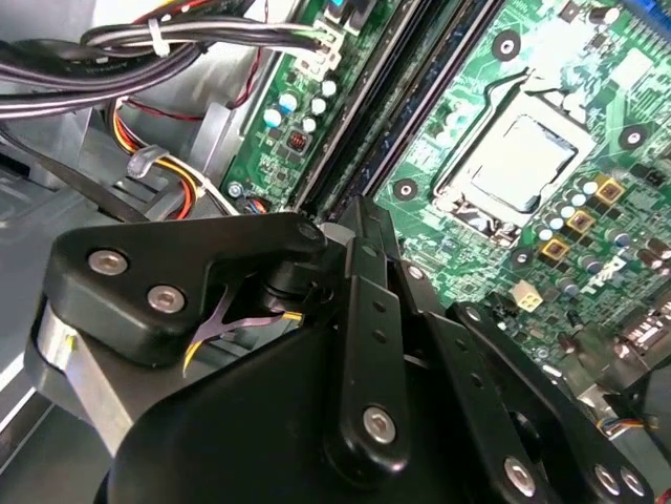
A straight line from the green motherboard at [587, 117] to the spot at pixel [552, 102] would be 2.0 cm long.
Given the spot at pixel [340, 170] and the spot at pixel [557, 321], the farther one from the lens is the spot at pixel [557, 321].
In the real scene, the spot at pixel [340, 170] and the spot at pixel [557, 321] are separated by 15.8 cm, point to point.
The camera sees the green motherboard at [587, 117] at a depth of 18.7 cm.
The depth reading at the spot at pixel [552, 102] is 18.1 cm.
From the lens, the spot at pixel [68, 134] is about 15.6 cm away.
